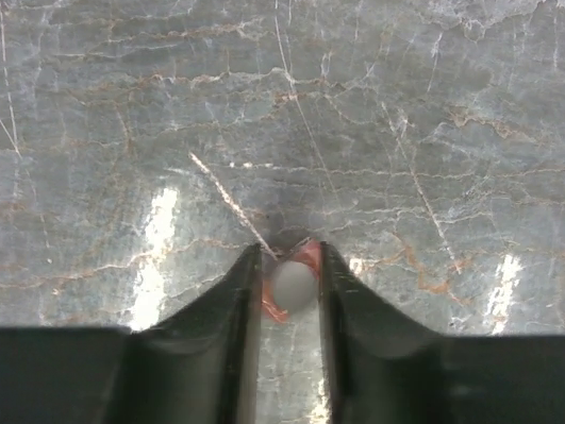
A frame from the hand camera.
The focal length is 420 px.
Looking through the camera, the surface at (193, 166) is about 19.1 centimeters away.
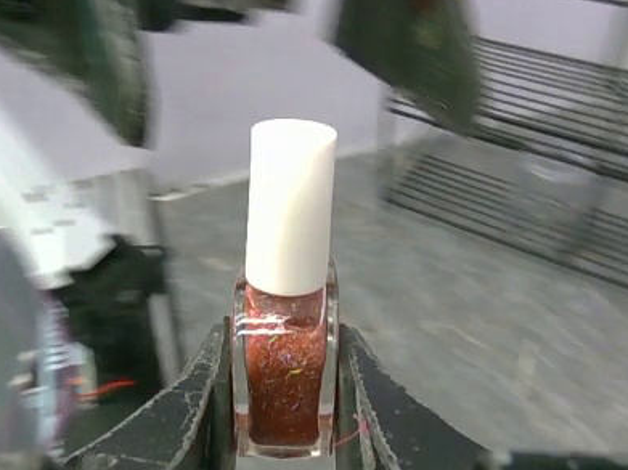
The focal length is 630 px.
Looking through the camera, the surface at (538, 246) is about 68.2 centimeters away.
